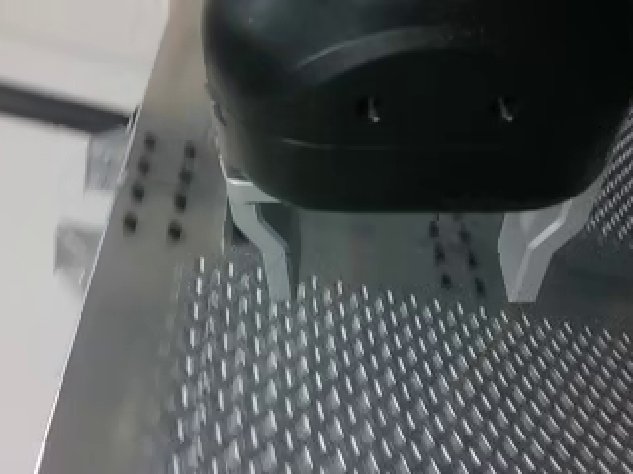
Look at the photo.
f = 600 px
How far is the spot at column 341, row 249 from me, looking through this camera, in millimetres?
469 millimetres.
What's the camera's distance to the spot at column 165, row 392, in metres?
Close to 0.344 metres.
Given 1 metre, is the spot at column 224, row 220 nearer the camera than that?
yes
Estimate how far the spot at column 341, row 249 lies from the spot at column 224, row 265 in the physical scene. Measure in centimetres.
Straight line: 9.5 centimetres.
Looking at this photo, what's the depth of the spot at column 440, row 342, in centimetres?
43.1 centimetres, roughly.
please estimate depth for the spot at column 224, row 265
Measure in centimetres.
Close to 42.3 centimetres.
